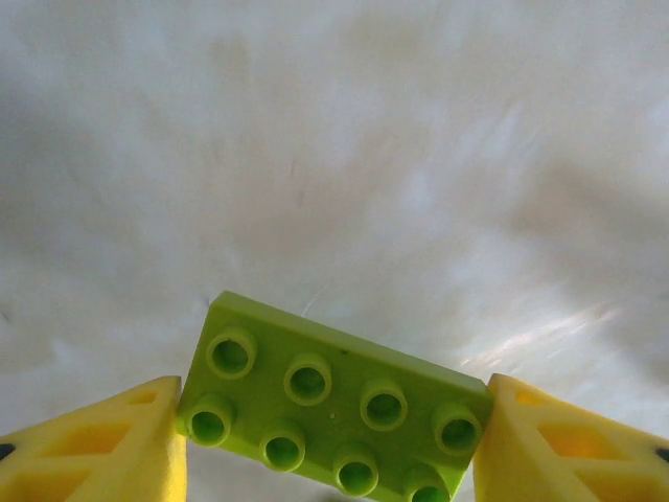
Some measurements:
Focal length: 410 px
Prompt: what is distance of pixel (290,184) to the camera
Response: 4.6 inches

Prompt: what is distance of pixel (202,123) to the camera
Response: 4.6 inches

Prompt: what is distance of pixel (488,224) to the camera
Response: 4.7 inches

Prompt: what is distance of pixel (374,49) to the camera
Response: 4.5 inches

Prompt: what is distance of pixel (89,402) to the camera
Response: 4.8 inches

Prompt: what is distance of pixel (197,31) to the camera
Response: 4.5 inches

